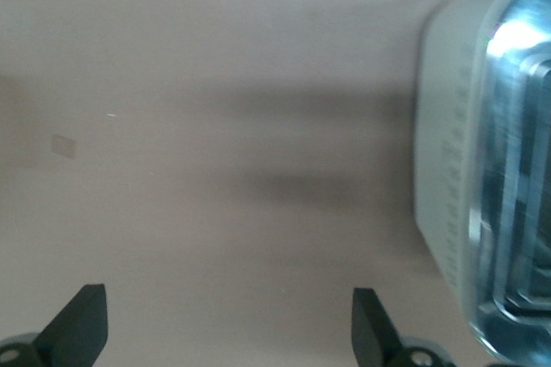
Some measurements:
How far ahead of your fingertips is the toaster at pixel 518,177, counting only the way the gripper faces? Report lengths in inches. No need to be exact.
3 inches
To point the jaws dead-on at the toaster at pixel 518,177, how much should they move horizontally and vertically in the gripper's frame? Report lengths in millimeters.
Right: 160 millimeters, up: 32 millimeters
